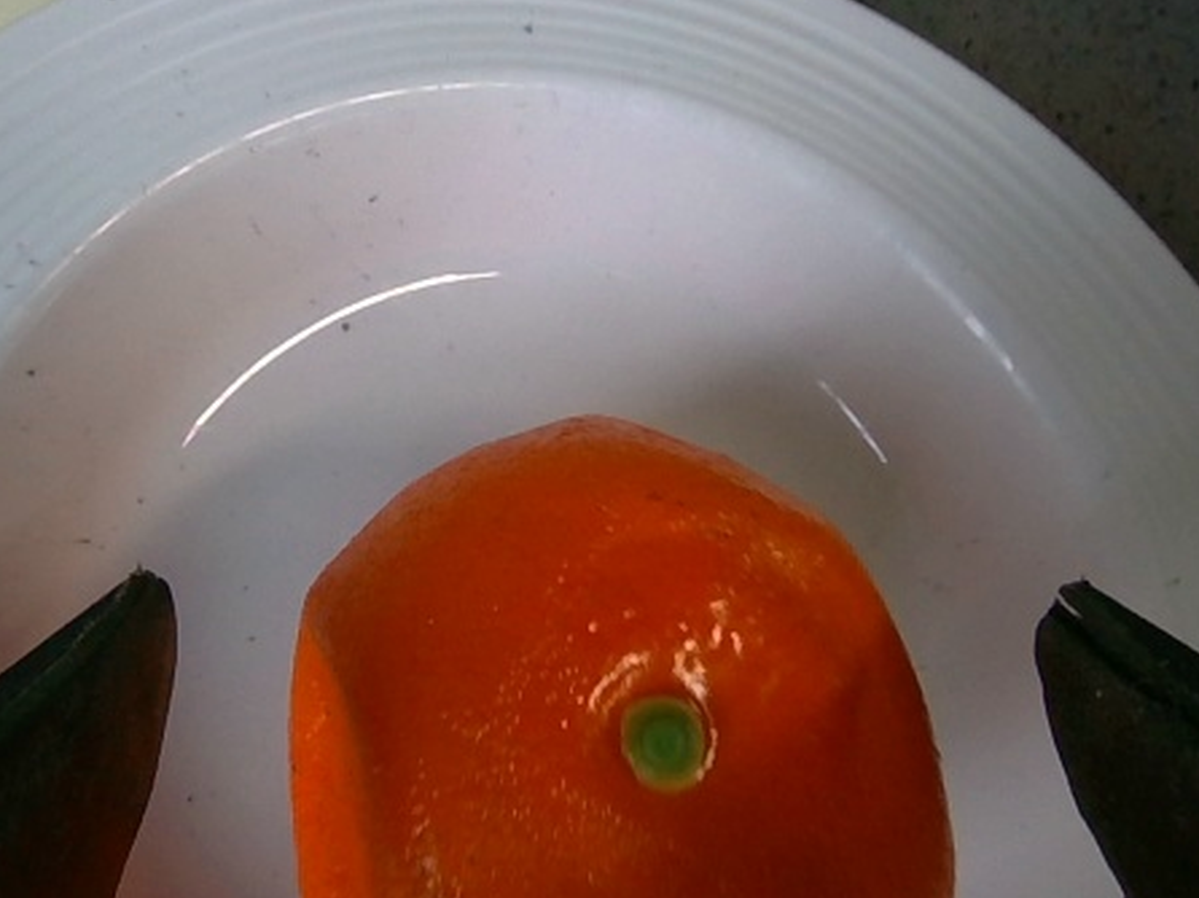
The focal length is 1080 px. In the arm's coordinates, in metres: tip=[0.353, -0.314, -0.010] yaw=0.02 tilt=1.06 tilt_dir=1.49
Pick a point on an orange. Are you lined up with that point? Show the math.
Orange: at (614, 754)
Going straight down, the gripper lands at: (594, 612)
Error right in the image ≈ 0.000 m
Error up in the image ≈ -0.014 m
Image right, in the arm's axes = (cos(yaw), sin(yaw)) = (cos(0.02), sin(0.02)) = (1.000, 0.020)
Image up, in the arm's axes = (-sin(yaw), cos(yaw)) = (-0.020, 1.000)
Move = error right * image right + error up * image up = 0.000 * (1.000, 0.020) + (-0.014) * (-0.020, 1.000) = (0.000, -0.014) m
Goal = tip + move = (0.353, -0.314) + (0.000, -0.014) = (0.353, -0.328) m
Length of the move = sqrt(0.000^2 + (-0.014)^2) = 0.014 m
Lined up (within 0.02 m)? 0.014 < 0.02, so yes
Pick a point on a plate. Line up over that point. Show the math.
Plate: at (315, 208)
Going straight down, the gripper lands at: (594, 612)
Error right in the image ≈ -0.031 m
Error up in the image ≈ 0.066 m
Image right, in the arm's axes = (cos(yaw), sin(yaw)) = (cos(0.02), sin(0.02)) = (1.000, 0.020)
Image up, in the arm's axes = (-sin(yaw), cos(yaw)) = (-0.020, 1.000)
Move = error right * image right + error up * image up = -0.031 * (1.000, 0.020) + 0.066 * (-0.020, 1.000) = (-0.032, 0.065) m
Goal = tip + move = (0.353, -0.314) + (-0.032, 0.065) = (0.321, -0.249) m
Length of the move = sqrt((-0.032)^2 + 0.065^2) = 0.072 m
Lined up before the move (within 0.02 m)? 0.072 >= 0.02, so no
